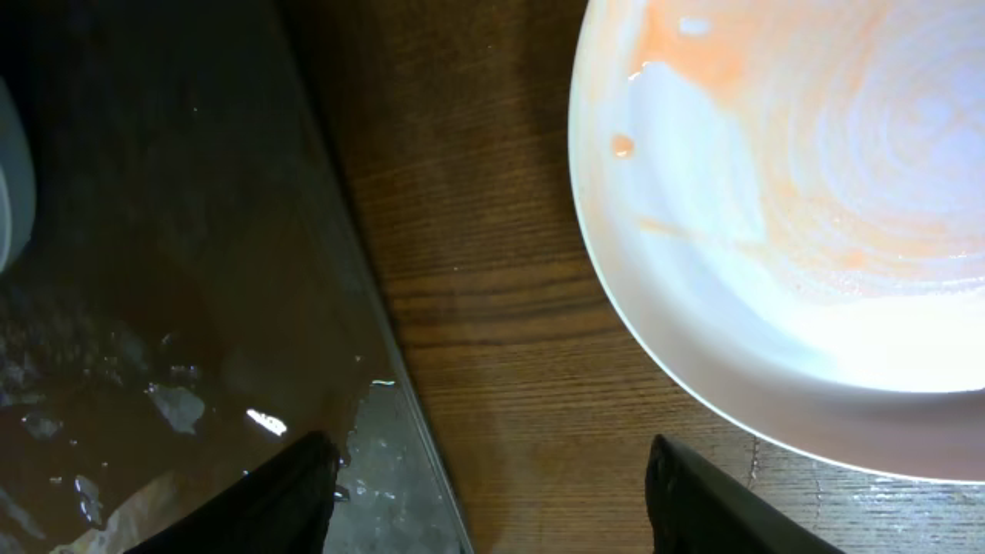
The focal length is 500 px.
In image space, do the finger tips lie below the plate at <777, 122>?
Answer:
Yes.
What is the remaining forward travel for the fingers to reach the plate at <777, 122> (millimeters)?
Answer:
~64 mm.
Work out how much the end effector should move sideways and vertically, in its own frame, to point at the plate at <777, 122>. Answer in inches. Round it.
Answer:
Right: 3 in, up: 2 in.
